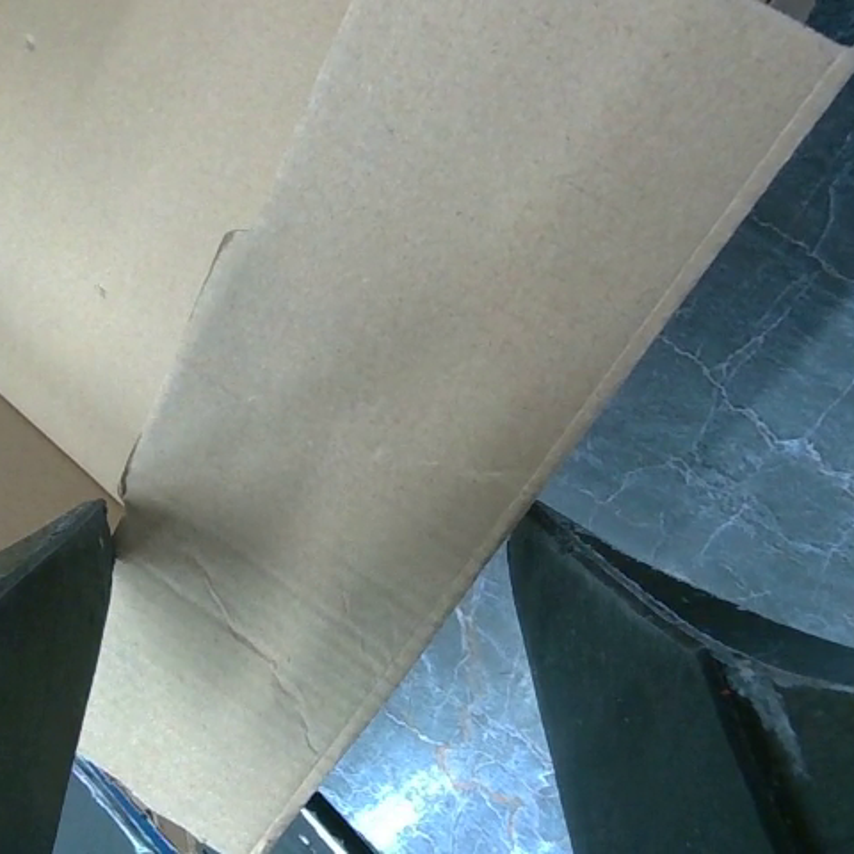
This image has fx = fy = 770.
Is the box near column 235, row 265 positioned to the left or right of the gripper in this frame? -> left
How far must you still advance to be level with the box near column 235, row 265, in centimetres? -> about 1.9cm
